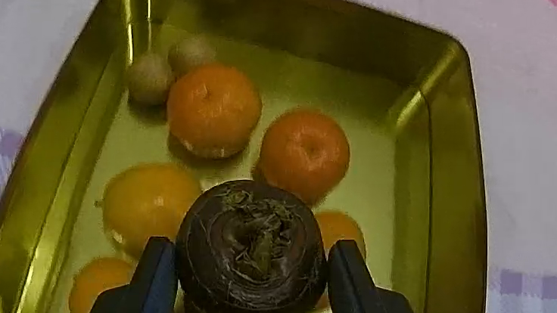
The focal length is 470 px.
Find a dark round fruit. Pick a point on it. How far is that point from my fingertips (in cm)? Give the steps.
Where the fingertips would meet: at (249, 249), depth ≈ 13.1 cm
Dark round fruit: at (248, 257), depth ≈ 11.0 cm
Forward = object depth - fingertip depth = 11.0 - 13.1 = -2.1 cm
Right of the fingertips ≈ 0.0 cm
Down from the fingertips ≈ -0.3 cm
Straight-line distance = √(forward² + right² + down²) = √((-2.1)² + 0.0² + (-0.3)²) = 2.1 cm
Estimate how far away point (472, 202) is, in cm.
18.2
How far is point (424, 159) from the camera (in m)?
0.233
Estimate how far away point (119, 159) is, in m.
0.210
